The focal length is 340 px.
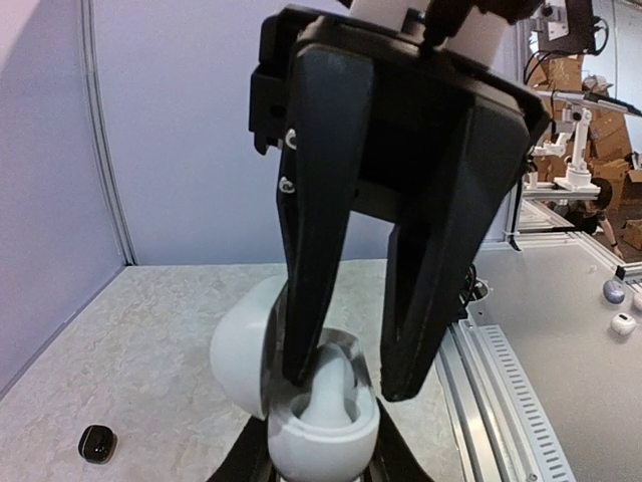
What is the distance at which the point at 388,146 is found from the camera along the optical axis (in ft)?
0.359

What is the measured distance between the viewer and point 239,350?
0.066 meters

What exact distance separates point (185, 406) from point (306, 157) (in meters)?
0.451

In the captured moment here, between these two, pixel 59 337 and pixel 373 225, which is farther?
pixel 373 225

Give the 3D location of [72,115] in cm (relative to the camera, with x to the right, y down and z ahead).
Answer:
(-59.0, -28.8, 63.9)

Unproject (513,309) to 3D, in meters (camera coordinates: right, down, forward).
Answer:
(0.349, 0.132, 0.536)

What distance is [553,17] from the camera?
1.757ft

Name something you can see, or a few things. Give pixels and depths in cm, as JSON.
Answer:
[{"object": "glossy white earbud", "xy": [336, 387], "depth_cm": 7.4}, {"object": "black earbud", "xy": [97, 443], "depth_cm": 31.1}, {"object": "worktop", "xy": [150, 331], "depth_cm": 55.8}, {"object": "charging case", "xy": [323, 434], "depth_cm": 5.8}]

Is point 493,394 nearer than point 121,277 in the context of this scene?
Yes

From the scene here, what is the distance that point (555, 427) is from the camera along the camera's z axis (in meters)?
0.305

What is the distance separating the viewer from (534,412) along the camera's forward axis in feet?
1.099

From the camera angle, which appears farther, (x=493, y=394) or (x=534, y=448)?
(x=493, y=394)

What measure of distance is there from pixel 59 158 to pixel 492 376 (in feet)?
3.049

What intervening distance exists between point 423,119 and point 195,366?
50.1cm

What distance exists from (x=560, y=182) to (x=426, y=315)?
144.4cm

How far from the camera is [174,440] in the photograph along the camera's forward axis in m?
0.349

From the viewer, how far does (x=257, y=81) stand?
105 mm

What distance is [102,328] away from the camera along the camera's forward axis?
1.853ft
